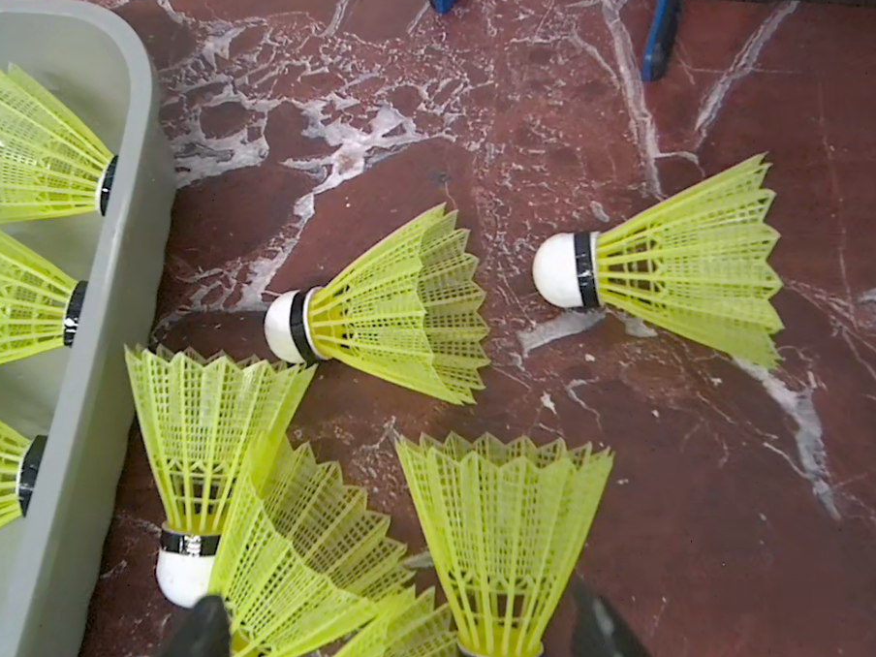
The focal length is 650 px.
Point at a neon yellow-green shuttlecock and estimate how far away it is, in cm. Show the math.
Location: (33, 169)
Opposite edges: (28, 75), (28, 219)
Size in pixels = 219 - 75 = 144 px
True size ~ 5.7 cm
Depth = focal length * true size / size in pixels = 650 * 5.7 / 144 = 25.7 cm
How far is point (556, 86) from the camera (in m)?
0.29
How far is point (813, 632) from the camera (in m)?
0.20
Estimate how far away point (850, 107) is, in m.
0.27
